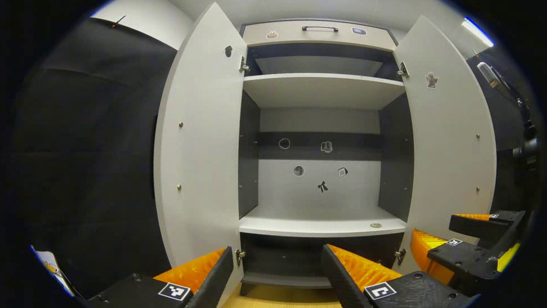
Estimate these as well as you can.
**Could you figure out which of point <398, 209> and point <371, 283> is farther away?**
The farther one is point <398, 209>.

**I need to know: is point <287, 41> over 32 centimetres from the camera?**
Yes.

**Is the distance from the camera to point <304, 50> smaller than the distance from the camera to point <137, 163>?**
Yes.

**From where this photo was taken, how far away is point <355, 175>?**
I'd say 67.7 centimetres.

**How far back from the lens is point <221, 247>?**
About 34.6 centimetres from the camera.

